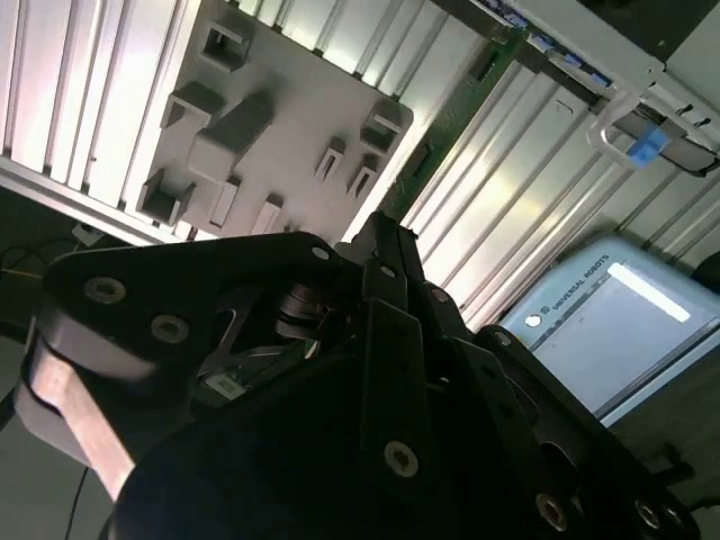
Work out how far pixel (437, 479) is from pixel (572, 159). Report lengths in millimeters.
441 mm
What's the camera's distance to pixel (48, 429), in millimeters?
81 mm
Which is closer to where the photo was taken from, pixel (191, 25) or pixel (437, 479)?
pixel (437, 479)
